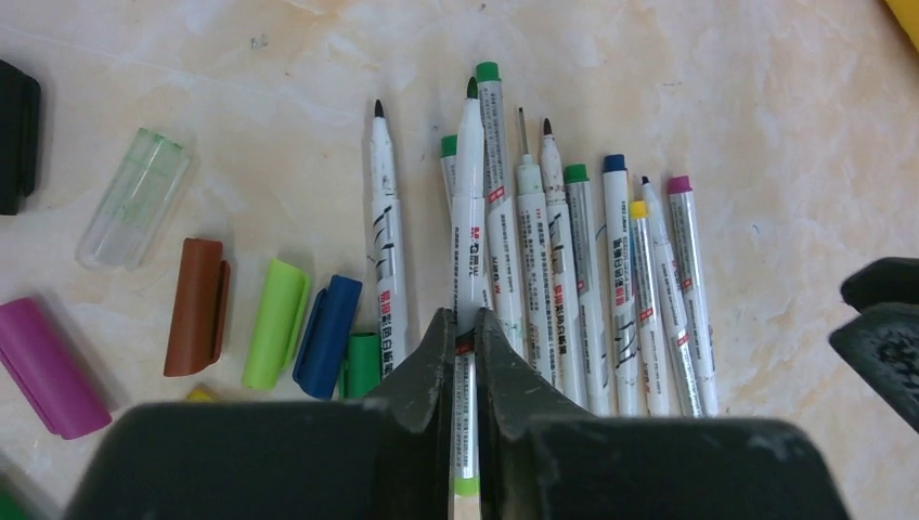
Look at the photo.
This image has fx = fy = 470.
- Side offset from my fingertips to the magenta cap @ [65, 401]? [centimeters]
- Left: 11.2 centimeters
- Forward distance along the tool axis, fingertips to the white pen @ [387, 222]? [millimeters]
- 35 millimeters
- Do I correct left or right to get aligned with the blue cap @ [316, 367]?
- Left
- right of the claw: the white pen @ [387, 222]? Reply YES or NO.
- NO
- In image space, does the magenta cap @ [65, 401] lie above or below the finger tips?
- Below
